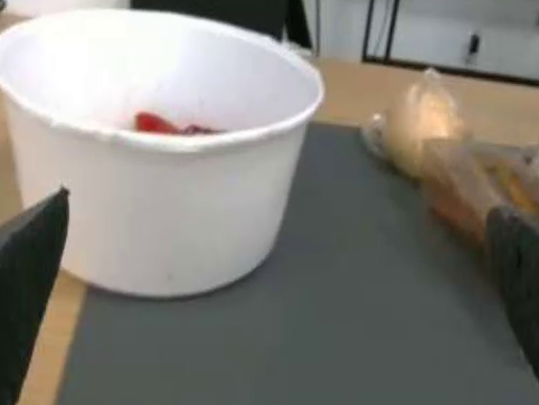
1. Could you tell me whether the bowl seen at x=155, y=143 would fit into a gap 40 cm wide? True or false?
true
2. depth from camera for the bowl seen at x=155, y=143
0.289 m
